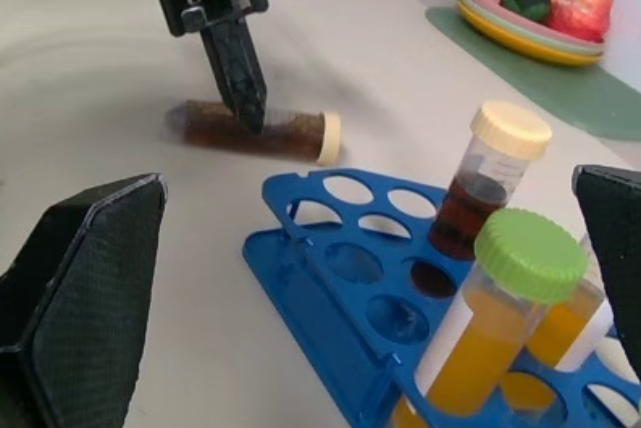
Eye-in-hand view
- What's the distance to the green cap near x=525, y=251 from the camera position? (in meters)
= 0.197
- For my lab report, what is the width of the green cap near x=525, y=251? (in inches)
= 1.3
